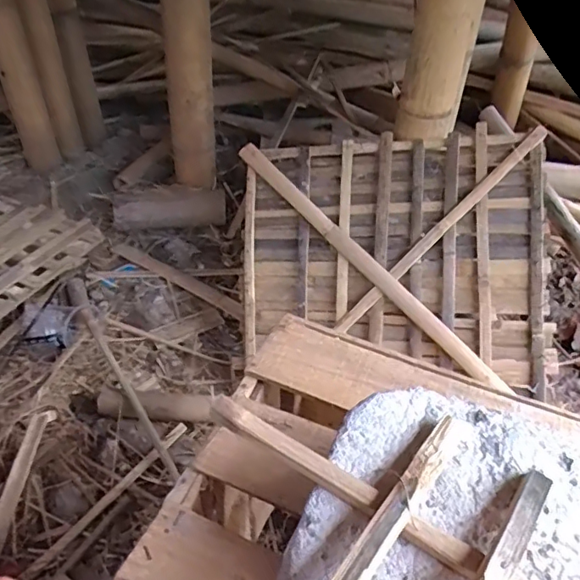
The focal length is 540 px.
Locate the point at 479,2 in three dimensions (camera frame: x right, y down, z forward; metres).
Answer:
(0.334, -0.507, 0.946)

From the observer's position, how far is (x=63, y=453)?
2.776ft

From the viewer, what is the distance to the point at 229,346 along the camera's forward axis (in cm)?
108.8

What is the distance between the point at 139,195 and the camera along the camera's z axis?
1261 mm

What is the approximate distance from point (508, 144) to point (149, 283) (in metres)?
0.755

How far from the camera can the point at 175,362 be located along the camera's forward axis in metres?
1.033

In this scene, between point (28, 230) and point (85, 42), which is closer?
point (28, 230)

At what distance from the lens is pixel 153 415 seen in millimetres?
899

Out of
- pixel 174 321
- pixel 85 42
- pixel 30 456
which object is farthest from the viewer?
pixel 85 42

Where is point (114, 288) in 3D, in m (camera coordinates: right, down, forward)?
(-0.378, -0.003, 1.161)

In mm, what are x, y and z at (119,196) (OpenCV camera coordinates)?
(-393, -217, 1243)

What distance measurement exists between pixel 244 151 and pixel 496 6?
3.881 feet

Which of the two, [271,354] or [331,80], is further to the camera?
[331,80]

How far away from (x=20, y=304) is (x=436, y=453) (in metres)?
0.934

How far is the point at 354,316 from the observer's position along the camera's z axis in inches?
36.16

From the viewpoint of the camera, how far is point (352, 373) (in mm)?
579

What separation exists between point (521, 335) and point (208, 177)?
0.802 m

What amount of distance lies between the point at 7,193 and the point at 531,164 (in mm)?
1325

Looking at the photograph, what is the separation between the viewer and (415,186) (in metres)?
0.946

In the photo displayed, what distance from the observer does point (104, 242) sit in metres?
1.246

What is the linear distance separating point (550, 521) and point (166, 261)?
3.309 ft

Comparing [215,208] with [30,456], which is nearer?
[30,456]

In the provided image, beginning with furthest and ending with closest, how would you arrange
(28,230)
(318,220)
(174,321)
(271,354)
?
(28,230), (174,321), (318,220), (271,354)
